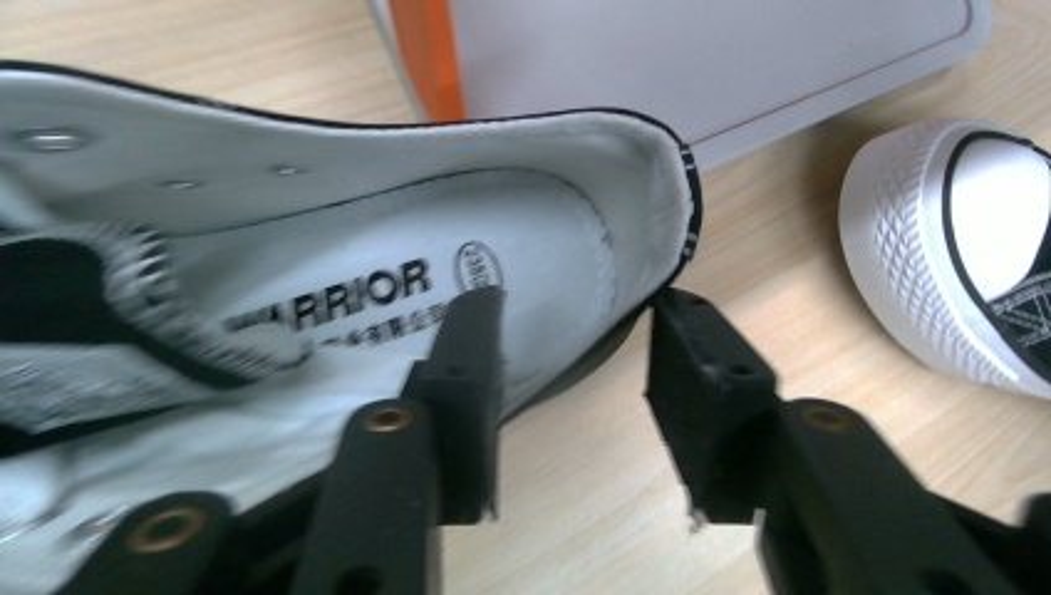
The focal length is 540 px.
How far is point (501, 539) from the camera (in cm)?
16.9
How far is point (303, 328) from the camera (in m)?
0.128
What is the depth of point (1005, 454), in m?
0.223
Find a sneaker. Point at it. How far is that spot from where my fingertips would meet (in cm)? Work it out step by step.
Where the fingertips would meet: at (574, 328), depth ≈ 11.2 cm
Sneaker: at (948, 187), depth ≈ 17.0 cm
Ahead = object depth − fingertip depth = 17.0 − 11.2 = 5.8 cm
Right of the fingertips ≈ 12.5 cm
Down from the fingertips ≈ -4.2 cm
Straight-line distance = √(ahead² + right² + down²) = √(5.8² + 12.5² + (-4.2)²) = 14.4 cm
